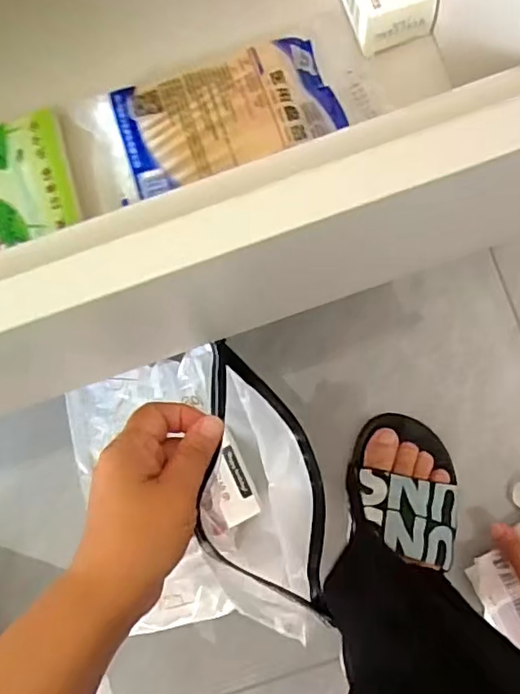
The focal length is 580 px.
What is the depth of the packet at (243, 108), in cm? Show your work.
Endpoints: (125, 154), (330, 85)
Physical size ≈ 11.1 cm
Apparent size = √((330 − 125)² + (154 − 85)²) = 216 px
Depth = focal length × physical size ÷ apparent size = 580 × 11.1 ÷ 216 = 29.8 cm
